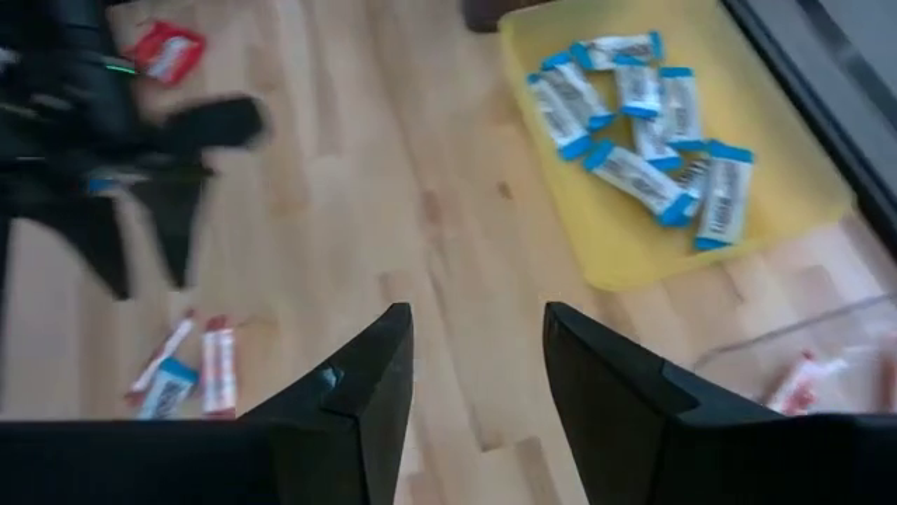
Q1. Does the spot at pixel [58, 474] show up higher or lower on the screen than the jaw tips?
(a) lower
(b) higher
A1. (a)

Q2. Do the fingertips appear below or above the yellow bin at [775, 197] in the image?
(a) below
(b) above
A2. (a)

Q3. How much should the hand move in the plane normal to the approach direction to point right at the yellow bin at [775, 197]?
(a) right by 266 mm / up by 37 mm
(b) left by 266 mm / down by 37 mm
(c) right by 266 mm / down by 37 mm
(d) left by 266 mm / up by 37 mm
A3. (c)

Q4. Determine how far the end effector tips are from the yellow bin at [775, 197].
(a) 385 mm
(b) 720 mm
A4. (a)

